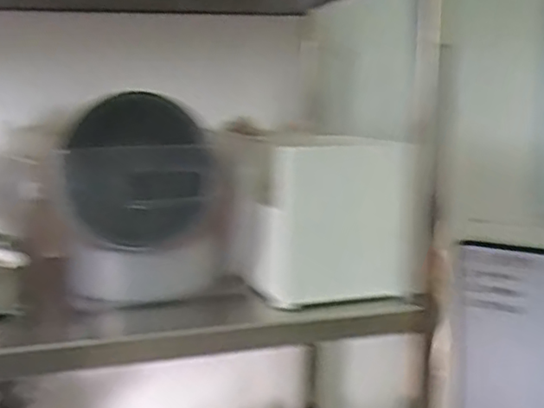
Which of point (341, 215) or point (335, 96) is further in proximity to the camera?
point (335, 96)

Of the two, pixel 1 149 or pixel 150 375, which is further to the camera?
pixel 150 375

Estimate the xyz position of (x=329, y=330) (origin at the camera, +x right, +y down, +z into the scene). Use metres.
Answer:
(0.052, 0.115, 0.585)

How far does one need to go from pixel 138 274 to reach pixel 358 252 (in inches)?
8.24

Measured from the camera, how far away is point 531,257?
894 millimetres

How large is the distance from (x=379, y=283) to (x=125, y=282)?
0.791ft

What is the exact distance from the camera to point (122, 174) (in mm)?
564

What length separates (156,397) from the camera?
2.830 ft

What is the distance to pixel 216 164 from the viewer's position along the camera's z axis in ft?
1.949

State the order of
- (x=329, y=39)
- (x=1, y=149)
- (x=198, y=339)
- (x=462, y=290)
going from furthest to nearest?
(x=462, y=290) > (x=329, y=39) > (x=1, y=149) > (x=198, y=339)

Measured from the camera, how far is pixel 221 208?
0.611m

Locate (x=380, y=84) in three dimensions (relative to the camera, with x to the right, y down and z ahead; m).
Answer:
(0.141, -0.156, 0.840)

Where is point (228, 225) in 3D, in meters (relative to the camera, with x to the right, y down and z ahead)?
(-0.042, 0.021, 0.619)

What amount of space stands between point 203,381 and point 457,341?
0.394m

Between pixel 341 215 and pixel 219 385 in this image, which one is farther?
pixel 219 385

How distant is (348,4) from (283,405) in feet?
1.841

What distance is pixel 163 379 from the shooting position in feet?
2.836

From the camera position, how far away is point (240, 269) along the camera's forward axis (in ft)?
2.067

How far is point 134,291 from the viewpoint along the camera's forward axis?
61.0cm

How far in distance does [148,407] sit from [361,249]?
0.432m

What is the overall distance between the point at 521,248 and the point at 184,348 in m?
0.546

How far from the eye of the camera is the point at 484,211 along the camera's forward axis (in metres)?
0.919

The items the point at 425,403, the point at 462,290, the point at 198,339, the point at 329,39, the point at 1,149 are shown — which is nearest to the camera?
the point at 198,339
